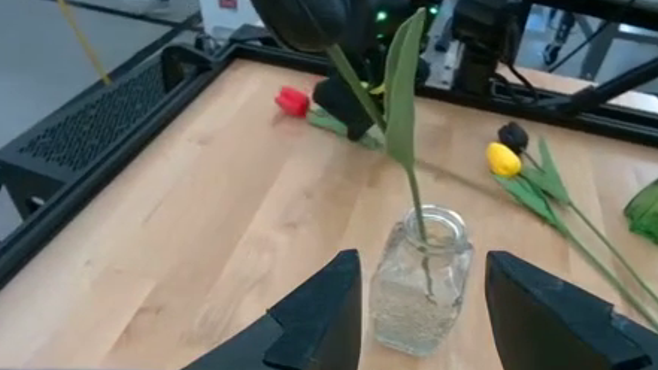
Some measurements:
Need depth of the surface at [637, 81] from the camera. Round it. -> 62 centimeters
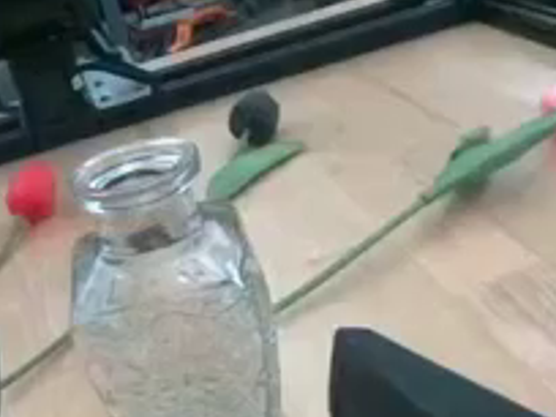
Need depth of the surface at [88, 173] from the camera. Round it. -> 30 centimeters
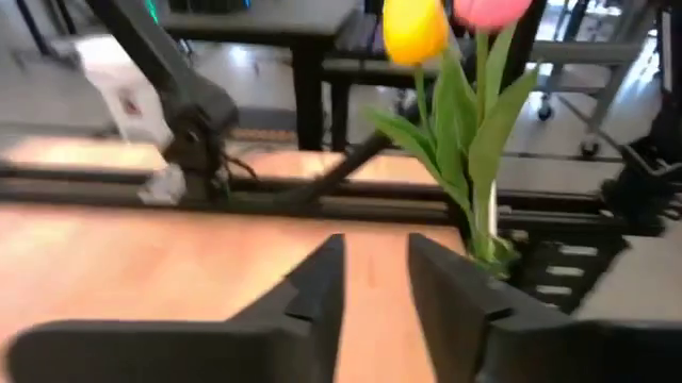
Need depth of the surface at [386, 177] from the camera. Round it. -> 56 centimeters
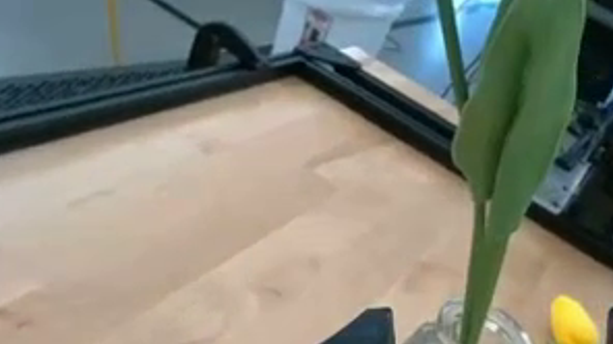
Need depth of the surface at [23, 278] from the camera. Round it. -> 41 centimeters
